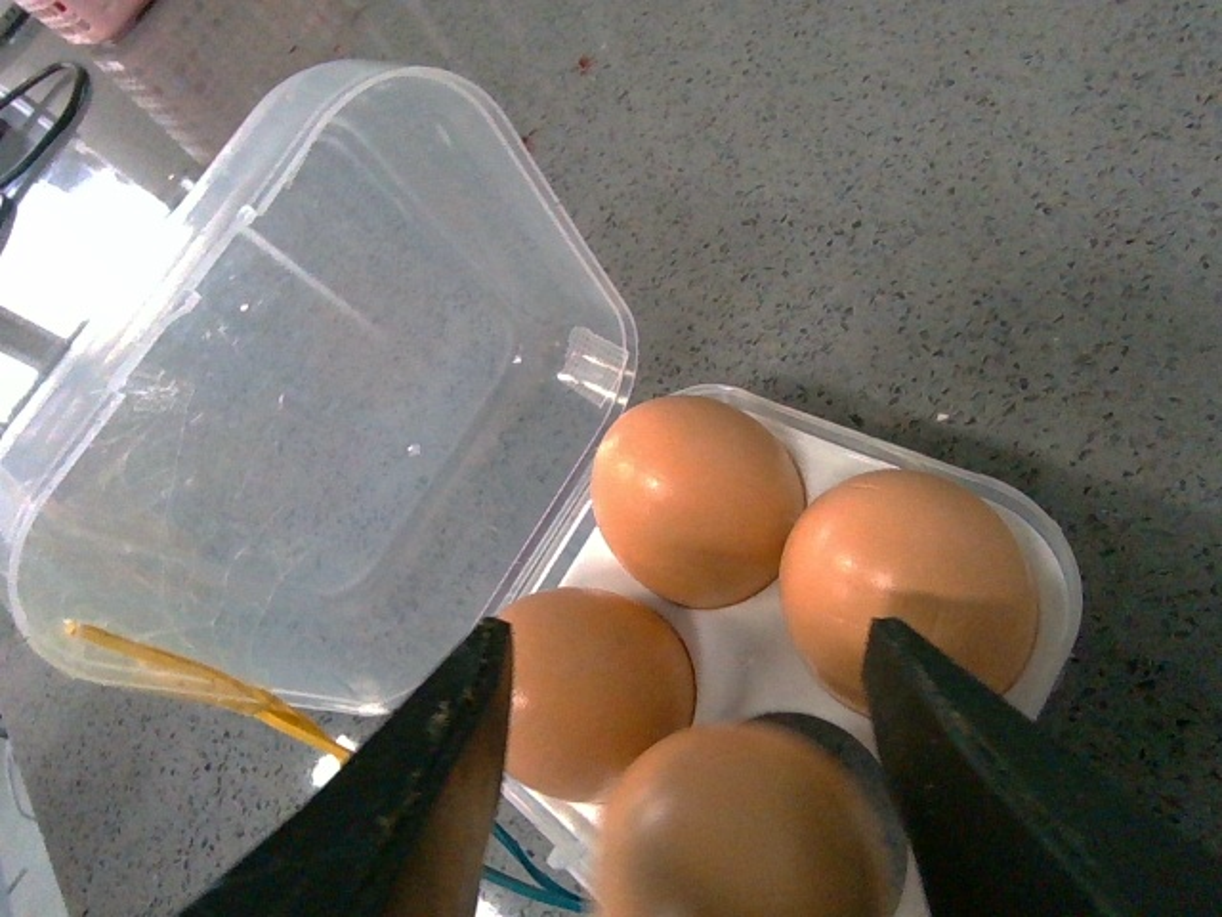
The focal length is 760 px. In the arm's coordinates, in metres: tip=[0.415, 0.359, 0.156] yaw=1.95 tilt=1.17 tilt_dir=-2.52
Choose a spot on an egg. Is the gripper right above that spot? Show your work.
Egg: at (743, 822)
Where the gripper would land: (791, 725)
Error right in the image ≈ 0.007 m (as if seen from straight overhead; perspective puts the point's pixel left of the landing spot)
Error up in the image ≈ -0.022 m
Image right, in the arm's axes = (cos(yaw), sin(yaw)) = (cos(1.95), sin(1.95)) = (-0.370, 0.929)
Image up, in the arm's axes = (-sin(yaw), cos(yaw)) = (-0.929, -0.370)
Move = error right · image right + error up · image up = 0.007 · (-0.370, 0.929) + (-0.022) · (-0.929, -0.370) = (0.018, 0.015) m
New position = tip + move = (0.415, 0.359) + (0.018, 0.015) = (0.433, 0.374) m
Distance to move = √(0.018² + 0.015²) = 0.023 m
Lined up (within 0.02 m)? 0.023 ≥ 0.02, so no
